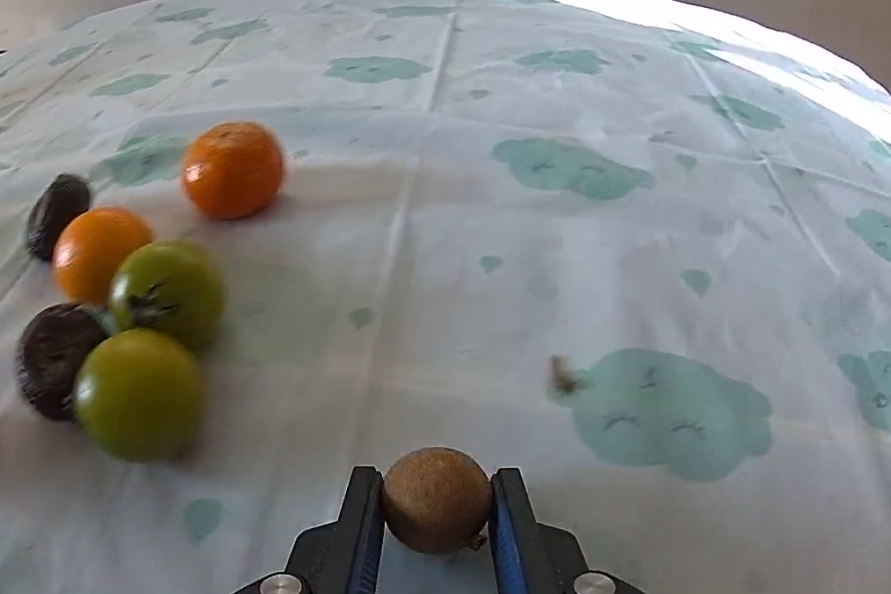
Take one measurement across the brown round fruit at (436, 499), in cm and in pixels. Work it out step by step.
Actual size: about 2.2 cm
Edges: (436, 448), (436, 553)
Size in the image = 553 - 448 = 105 px
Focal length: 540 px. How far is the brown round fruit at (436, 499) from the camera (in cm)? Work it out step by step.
Depth = focal length * actual size / size in the image = 540 * 2.2 / 105 = 11.3 cm
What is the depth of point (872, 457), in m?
0.13
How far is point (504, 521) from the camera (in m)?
0.10
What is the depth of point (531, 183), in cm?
21.3
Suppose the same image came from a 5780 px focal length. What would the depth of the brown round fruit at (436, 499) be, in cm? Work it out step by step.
Depth = focal length * actual size / size in the image = 5780 * 2.2 / 105 = 121.1 cm
